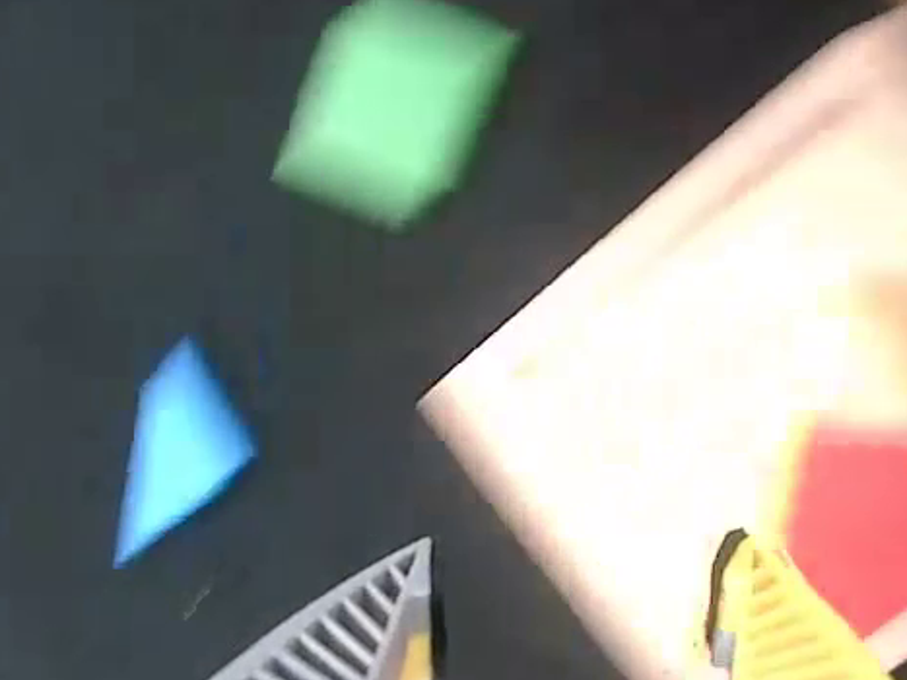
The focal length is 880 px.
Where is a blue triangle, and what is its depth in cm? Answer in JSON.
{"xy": [181, 447], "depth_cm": 21.7}
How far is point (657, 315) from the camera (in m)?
0.203
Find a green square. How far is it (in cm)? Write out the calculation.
Pixel: (395, 102)
Opposite edges: (310, 72), (472, 137)
Span in the image = √((472 − 310)² + (137 − 72)²) = 175 px
True span ≈ 4.1 cm
Distance from the camera = focal length × true span / span in the image = 880 × 4.1 / 175 = 20.6 cm
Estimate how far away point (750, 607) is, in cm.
10.9
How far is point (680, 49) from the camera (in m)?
0.195
